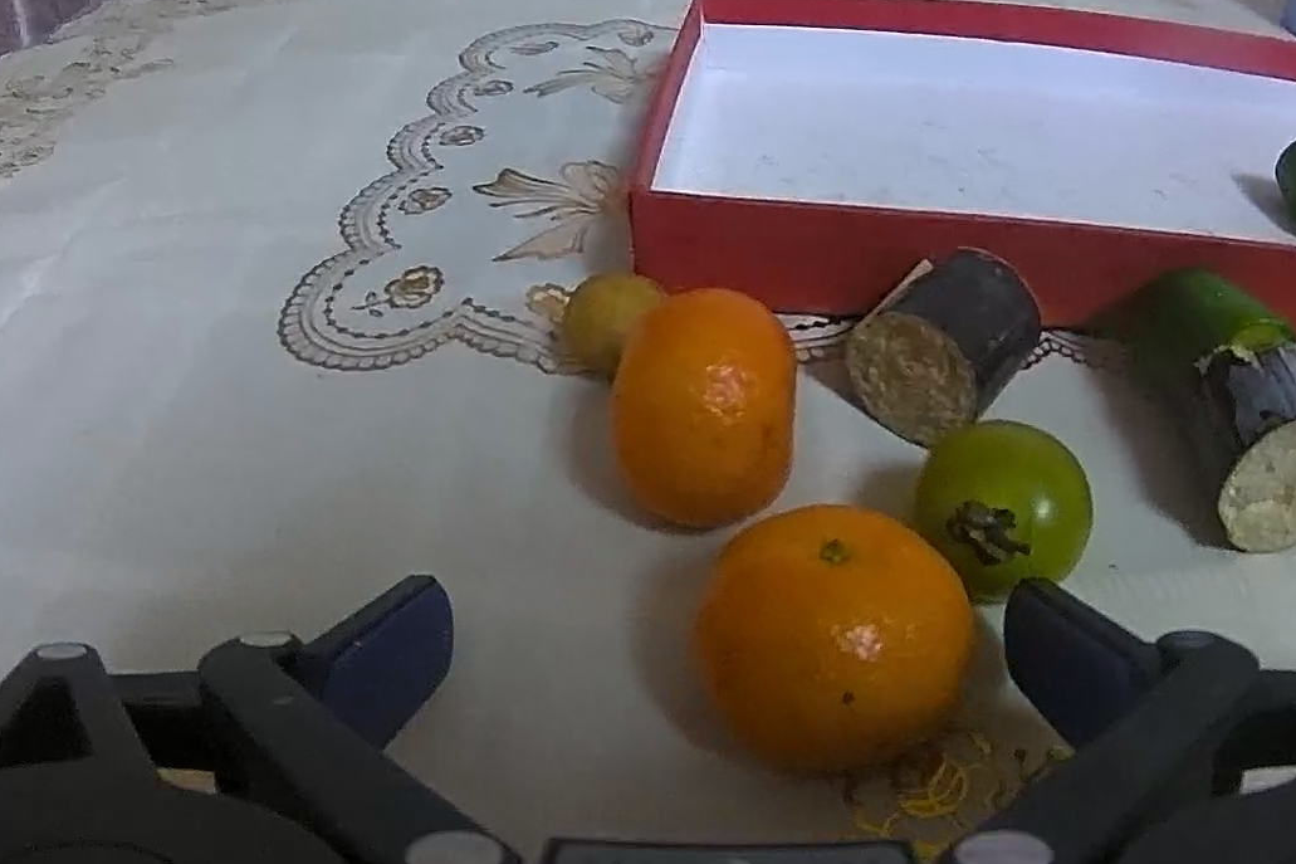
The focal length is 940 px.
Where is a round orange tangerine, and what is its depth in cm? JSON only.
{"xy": [835, 635], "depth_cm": 12.8}
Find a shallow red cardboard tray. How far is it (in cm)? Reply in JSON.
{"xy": [1072, 274], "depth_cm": 22.2}
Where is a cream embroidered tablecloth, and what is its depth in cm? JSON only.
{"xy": [127, 343], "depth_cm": 23.2}
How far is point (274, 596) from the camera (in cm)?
16.5
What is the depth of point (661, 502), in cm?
17.1
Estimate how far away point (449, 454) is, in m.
0.200
